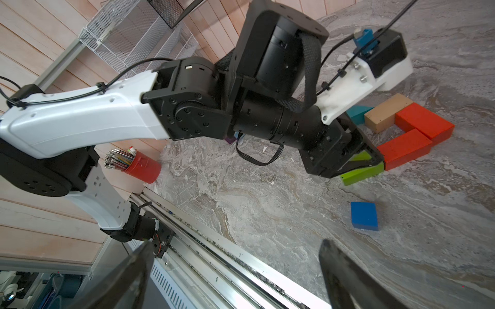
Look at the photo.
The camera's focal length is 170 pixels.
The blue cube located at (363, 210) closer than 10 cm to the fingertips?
no
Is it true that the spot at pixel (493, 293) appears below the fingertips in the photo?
yes
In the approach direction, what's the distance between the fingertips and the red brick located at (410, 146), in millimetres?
173 mm
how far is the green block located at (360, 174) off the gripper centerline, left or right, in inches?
7.9 in right
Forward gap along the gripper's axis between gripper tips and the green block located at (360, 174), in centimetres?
17.8 cm
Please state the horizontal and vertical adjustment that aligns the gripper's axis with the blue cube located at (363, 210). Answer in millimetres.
182 mm right; 95 mm down
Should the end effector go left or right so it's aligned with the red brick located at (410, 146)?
right
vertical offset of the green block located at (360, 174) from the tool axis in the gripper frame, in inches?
2.7 in down
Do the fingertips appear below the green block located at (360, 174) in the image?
yes
